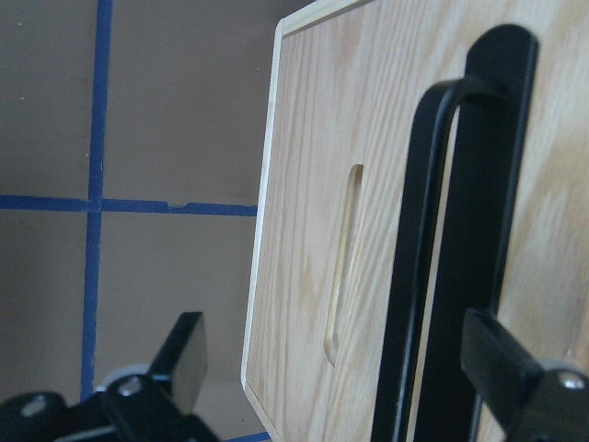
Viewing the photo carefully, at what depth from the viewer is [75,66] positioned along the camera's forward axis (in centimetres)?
30.6

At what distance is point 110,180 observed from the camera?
0.33 m

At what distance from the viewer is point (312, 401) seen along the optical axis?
0.935 feet

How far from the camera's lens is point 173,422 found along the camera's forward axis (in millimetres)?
81

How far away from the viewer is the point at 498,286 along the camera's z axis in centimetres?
16.0

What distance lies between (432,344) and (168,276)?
252 mm

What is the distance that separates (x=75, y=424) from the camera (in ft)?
0.31

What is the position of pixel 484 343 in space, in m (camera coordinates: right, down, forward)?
(0.054, 0.037, 0.128)

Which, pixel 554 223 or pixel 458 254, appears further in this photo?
pixel 458 254

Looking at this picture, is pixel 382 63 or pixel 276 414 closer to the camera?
pixel 382 63

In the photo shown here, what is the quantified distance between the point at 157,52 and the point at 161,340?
23.8cm

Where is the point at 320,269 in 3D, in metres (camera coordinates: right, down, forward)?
(0.012, 0.033, 0.282)

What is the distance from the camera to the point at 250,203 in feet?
1.26

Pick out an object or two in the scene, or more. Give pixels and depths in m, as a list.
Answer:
- oblong notch (340,267): 0.261 m

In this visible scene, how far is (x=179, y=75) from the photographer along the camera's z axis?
33.7 cm

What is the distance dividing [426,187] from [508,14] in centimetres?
8.0

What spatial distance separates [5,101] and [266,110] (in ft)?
0.62

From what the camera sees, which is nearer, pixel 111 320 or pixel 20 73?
pixel 20 73
